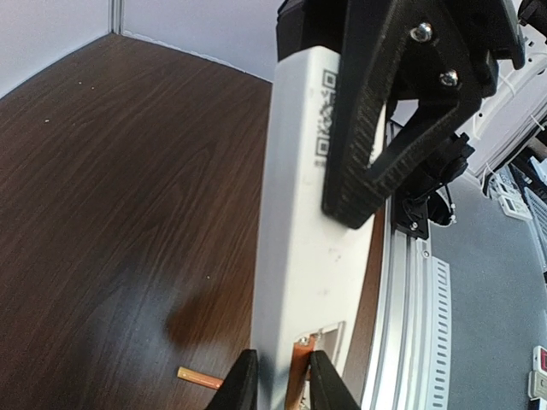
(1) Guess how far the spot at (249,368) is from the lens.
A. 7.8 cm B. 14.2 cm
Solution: A
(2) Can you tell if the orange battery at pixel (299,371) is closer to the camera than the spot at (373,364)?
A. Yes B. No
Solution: A
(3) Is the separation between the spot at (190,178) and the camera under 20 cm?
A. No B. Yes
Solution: A
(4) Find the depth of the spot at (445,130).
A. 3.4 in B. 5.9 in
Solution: A
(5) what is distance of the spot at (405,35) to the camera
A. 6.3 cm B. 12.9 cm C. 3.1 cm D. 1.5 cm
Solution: A
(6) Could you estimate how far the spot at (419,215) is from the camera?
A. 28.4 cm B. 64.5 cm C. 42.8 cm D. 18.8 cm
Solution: C
